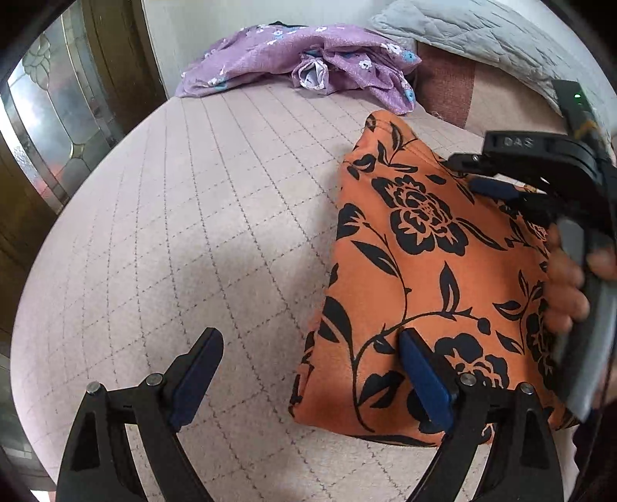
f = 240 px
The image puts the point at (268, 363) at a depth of 12.5 cm.
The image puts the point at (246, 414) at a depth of 10.9 cm.
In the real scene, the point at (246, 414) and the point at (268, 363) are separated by 3.3 cm, point to point.
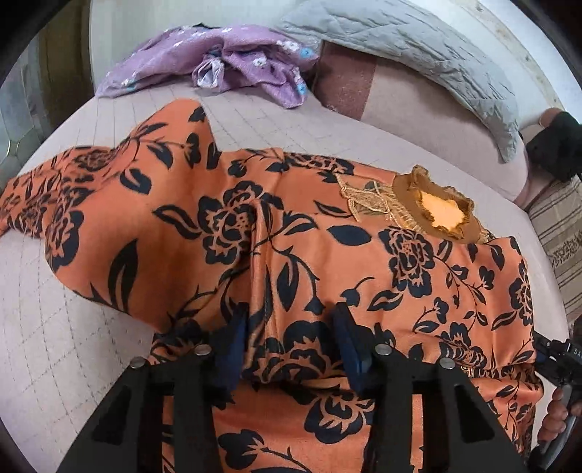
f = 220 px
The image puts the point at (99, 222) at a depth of 7.8 cm.
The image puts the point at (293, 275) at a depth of 12.5 cm.
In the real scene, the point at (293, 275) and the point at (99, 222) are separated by 10.8 cm, point to point.
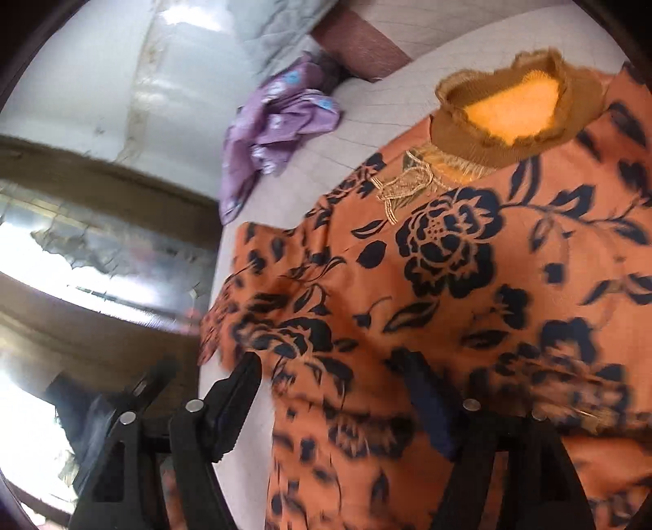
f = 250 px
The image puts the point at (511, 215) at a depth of 9.9 cm.
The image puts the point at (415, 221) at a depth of 14.5 cm.
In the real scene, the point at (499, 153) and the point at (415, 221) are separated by 7.5 cm, point to point.
